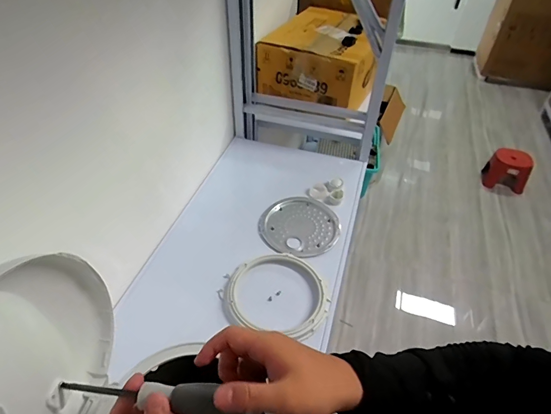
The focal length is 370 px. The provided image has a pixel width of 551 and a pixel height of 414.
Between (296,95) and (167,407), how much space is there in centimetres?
105.6

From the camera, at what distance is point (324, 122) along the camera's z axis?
113.5cm

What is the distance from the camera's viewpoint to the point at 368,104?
1.089 m

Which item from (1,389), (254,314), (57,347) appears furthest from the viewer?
(254,314)

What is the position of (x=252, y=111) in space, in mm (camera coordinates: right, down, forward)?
(-72, -300, 1166)

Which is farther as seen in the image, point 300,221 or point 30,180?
point 300,221

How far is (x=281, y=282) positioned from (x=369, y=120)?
583mm

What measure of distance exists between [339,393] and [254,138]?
0.987 meters

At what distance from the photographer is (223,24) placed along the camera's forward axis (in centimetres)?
93.7

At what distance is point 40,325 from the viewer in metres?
0.376

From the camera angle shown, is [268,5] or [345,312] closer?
[268,5]

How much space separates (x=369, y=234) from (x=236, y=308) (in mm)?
1605

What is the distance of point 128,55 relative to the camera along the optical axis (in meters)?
0.680

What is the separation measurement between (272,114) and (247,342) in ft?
3.061

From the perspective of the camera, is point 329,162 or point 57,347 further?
point 329,162

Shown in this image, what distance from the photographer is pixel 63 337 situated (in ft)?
1.334

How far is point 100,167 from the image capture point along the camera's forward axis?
0.685 meters

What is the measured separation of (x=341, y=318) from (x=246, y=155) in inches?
40.10

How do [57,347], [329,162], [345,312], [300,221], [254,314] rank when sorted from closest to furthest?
[57,347]
[254,314]
[300,221]
[329,162]
[345,312]

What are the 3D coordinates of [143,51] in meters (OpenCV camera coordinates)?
(-0.250, -0.294, 0.706)

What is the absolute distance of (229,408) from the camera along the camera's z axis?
0.311 meters

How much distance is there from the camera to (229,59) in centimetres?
100.8

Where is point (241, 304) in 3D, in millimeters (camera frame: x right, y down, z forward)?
(-66, 188, 718)
